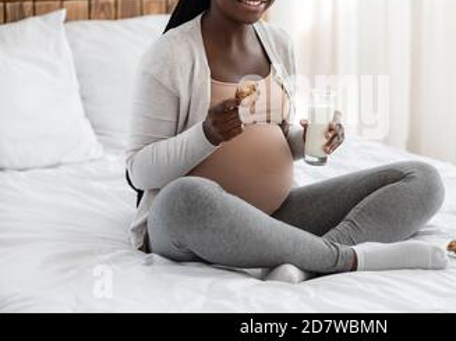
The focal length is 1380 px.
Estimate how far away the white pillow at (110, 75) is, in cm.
394.7
